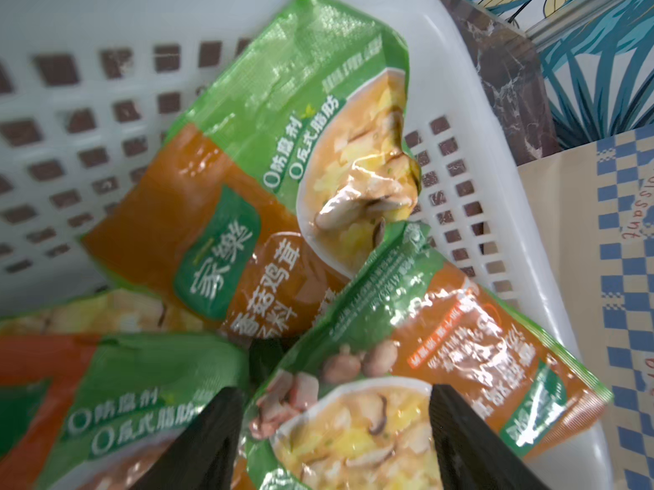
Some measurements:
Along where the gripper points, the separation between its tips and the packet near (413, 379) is 0.020 m.
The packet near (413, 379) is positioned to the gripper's right.
